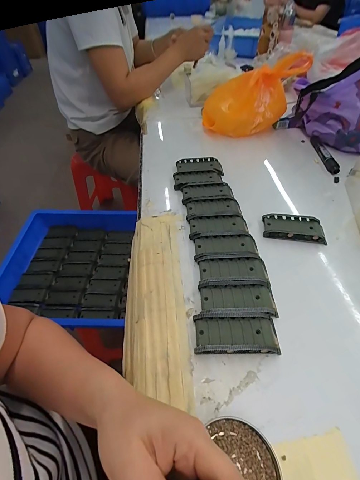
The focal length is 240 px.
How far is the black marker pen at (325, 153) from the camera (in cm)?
55.0
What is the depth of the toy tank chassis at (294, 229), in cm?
39.9
